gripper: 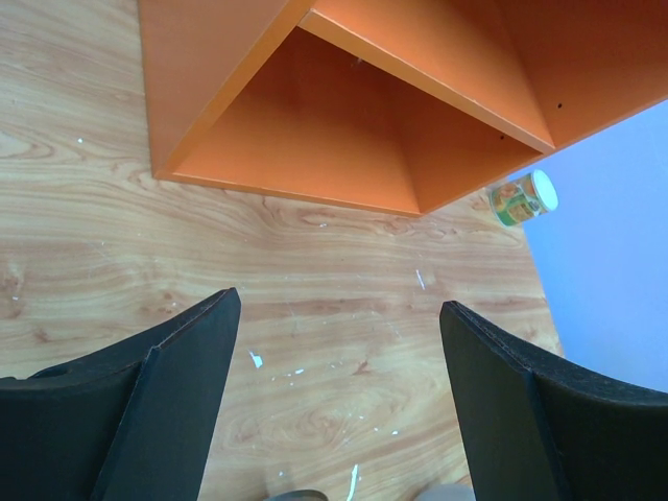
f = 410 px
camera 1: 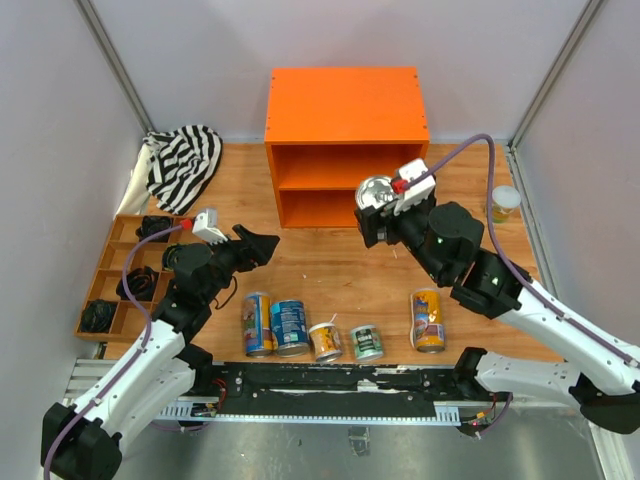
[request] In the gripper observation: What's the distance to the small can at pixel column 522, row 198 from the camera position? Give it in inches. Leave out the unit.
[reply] 27.0
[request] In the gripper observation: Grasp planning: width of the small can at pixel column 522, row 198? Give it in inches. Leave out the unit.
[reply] 2.8
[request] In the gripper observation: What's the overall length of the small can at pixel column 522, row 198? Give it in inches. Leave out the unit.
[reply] 4.2
